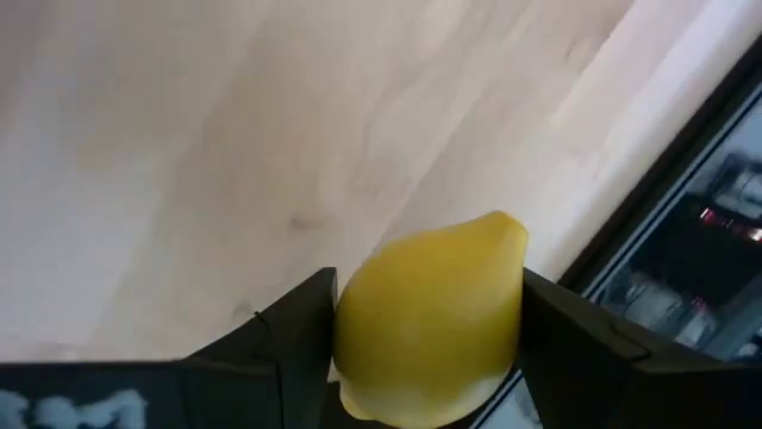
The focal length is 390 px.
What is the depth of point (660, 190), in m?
0.26
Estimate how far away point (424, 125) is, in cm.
16.9
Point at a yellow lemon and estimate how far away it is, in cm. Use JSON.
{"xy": [430, 308], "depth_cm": 7.6}
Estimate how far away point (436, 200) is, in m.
0.19
